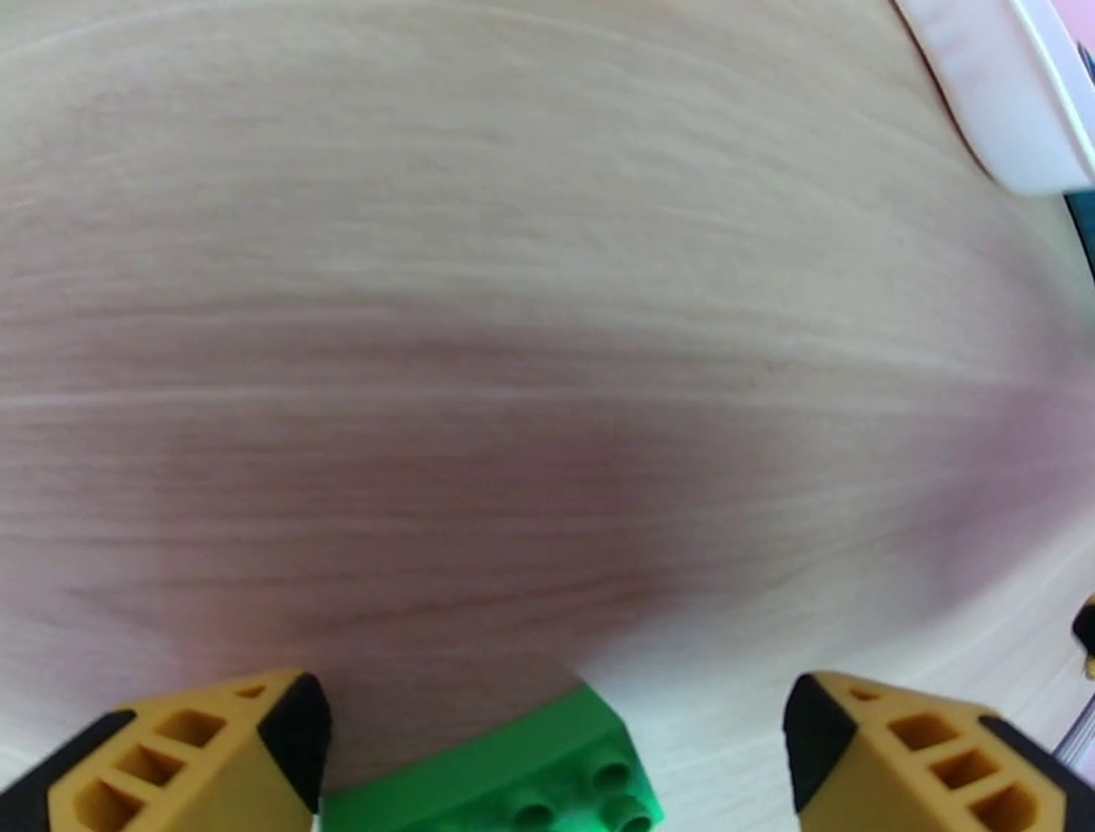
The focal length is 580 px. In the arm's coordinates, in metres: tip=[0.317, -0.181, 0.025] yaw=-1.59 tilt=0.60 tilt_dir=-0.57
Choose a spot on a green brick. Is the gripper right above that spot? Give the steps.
Green brick: at (560, 769)
Spot straight below the gripper: (532, 673)
Gap right in the image ≈ -0.001 m
Gap up in the image ≈ -0.012 m
Image right, in the arm's axes = (cos(yaw), sin(yaw)) = (cos(-1.59), sin(-1.59)) = (-0.019, -1.000)
Image up, in the arm's axes = (-sin(yaw), cos(yaw)) = (1.000, -0.019)
Move = gap right × image right + gap up × image up = -0.001 × (-0.019, -1.000) + (-0.012) × (1.000, -0.019) = (-0.012, 0.001) m
Goal = tip + move = (0.317, -0.181) + (-0.012, 0.001) = (0.305, -0.180) m
Distance to move = √((-0.012)² + 0.001²) = 0.012 m
Lined up (within 0.02 m)? 0.012 < 0.02, so yes
